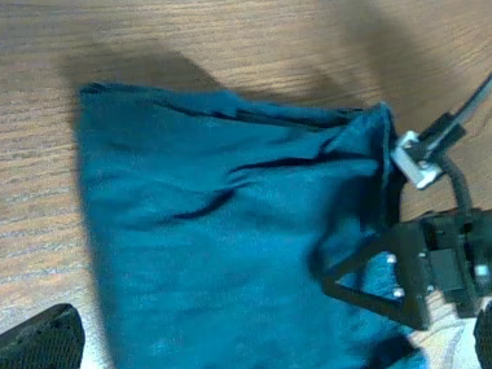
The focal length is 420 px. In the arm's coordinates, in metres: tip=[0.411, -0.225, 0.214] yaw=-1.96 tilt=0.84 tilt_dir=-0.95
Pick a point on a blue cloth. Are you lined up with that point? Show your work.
Blue cloth: at (241, 189)
Where the gripper would land if lowered vertically: (111, 286)
Error right in the image: about 0.087 m
Error up in the image: about 0.072 m
Image right, in the arm's axes = (cos(yaw), sin(yaw)) = (cos(-1.96), sin(-1.96)) = (-0.379, -0.925)
Image up, in the arm's axes = (-sin(yaw), cos(yaw)) = (0.925, -0.379)
Move = error right * image right + error up * image up = 0.087 * (-0.379, -0.925) + 0.072 * (0.925, -0.379) = (0.034, -0.108) m
New position = tip + move = (0.411, -0.225) + (0.034, -0.108) = (0.445, -0.333) m
Length of the move = sqrt(0.034^2 + (-0.108)^2) = 0.113 m
Lined up (within 0.02 m)? 0.113 >= 0.02, so no
